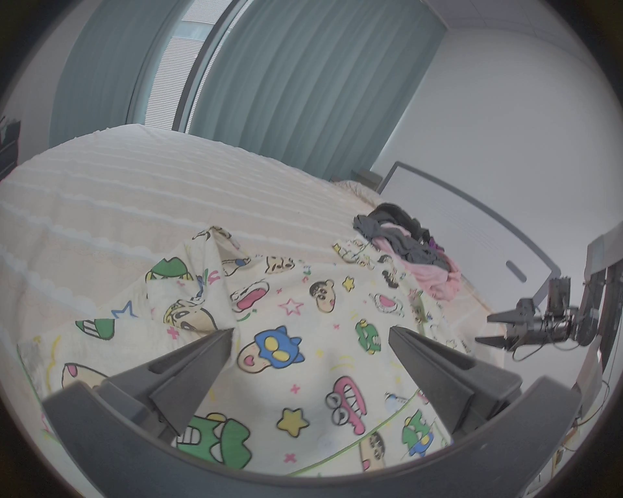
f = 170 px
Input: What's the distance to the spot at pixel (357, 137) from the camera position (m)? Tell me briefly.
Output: Its depth is about 1.41 meters.
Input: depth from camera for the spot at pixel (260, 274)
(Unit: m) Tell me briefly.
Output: Close to 0.19 meters.
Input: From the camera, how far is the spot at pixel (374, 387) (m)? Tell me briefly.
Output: I'd estimate 0.13 meters.
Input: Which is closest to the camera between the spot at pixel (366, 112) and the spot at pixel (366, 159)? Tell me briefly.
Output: The spot at pixel (366, 112) is nearer.
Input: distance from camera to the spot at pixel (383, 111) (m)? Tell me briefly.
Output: I'd estimate 1.26 meters.
